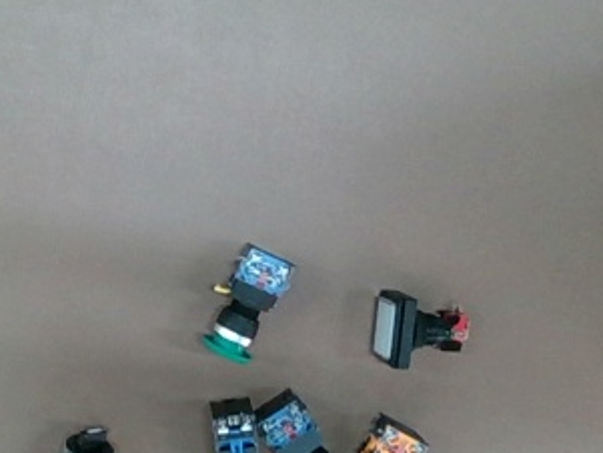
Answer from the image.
(1) How far from the camera would you say the green-capped buttons at (x=237, y=441) is? [inches] Tell me briefly.
Solution: The green-capped buttons at (x=237, y=441) is at a depth of 21.1 inches.
(2) How far from the camera would you say the point at (x=333, y=209) is? [inches] Tell me briefly.
Solution: The point at (x=333, y=209) is at a depth of 22.0 inches.
(3) How far from the camera would you say the point at (x=171, y=397) is? [inches] Tell me briefly.
Solution: The point at (x=171, y=397) is at a depth of 21.9 inches.
(4) How far from the camera would you say the point at (x=269, y=129) is? [inches] Tell me briefly.
Solution: The point at (x=269, y=129) is at a depth of 21.4 inches.
(5) How far from the camera would you say the point at (x=421, y=161) is? [inches] Tell me briefly.
Solution: The point at (x=421, y=161) is at a depth of 22.3 inches.
(6) How far from the camera would you say the point at (x=365, y=103) is? [inches] Tell me briefly.
Solution: The point at (x=365, y=103) is at a depth of 21.8 inches.
